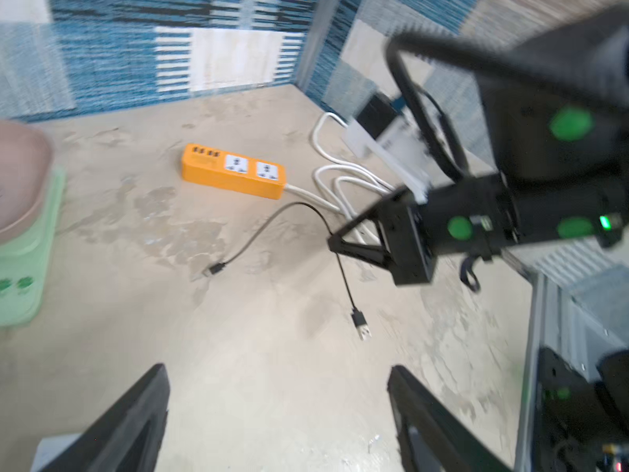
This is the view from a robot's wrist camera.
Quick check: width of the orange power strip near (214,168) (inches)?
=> Approximately 2.2 inches.
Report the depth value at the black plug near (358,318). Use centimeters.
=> Approximately 34.4 centimeters.
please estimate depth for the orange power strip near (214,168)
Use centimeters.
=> Approximately 38.5 centimeters.
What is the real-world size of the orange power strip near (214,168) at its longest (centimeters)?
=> Approximately 15.3 centimeters.
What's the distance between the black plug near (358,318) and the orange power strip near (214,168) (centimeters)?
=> Approximately 27.9 centimeters.
